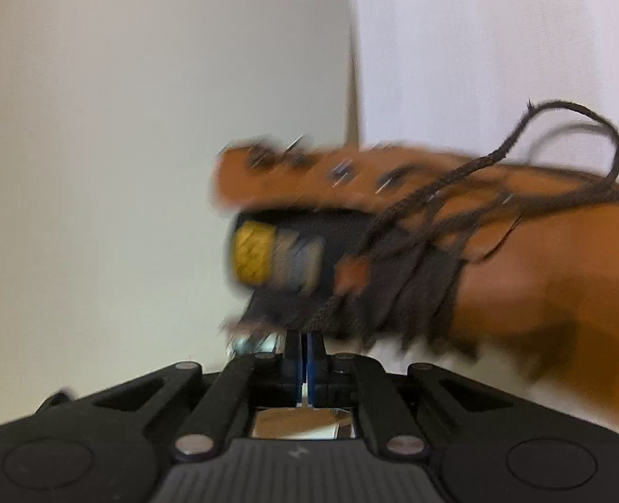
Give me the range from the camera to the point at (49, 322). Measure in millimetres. The camera is 1361 millimetres from the point at (49, 322).
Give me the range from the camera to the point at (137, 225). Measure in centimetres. I'd estimate 136.8 centimetres.
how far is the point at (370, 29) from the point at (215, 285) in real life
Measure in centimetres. It comes to 147.0 centimetres.
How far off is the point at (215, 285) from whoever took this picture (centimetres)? Somewhere near 163.1 centimetres.
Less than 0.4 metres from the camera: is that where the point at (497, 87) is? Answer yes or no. yes
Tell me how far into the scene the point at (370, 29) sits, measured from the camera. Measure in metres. I'd say 0.302 metres.
